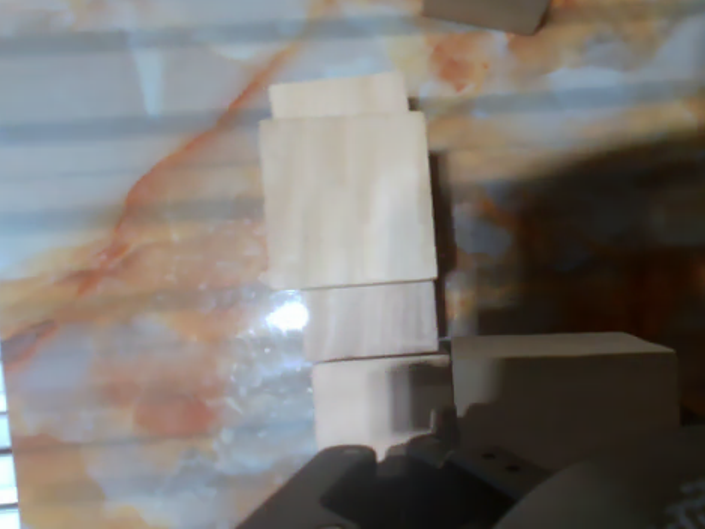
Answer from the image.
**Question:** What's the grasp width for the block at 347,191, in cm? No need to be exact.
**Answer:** Maybe 6 centimeters.

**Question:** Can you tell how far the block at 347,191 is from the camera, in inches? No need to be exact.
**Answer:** Approximately 9 inches.

